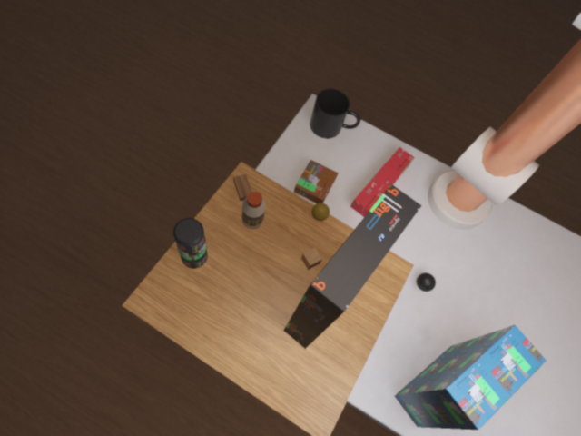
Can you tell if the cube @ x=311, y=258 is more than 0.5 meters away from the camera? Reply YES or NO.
YES
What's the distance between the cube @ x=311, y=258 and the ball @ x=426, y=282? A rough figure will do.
0.24 meters
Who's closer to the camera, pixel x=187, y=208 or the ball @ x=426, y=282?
the ball @ x=426, y=282
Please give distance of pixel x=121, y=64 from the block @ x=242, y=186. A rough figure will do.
1.30 meters
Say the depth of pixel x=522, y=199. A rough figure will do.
1.82 meters
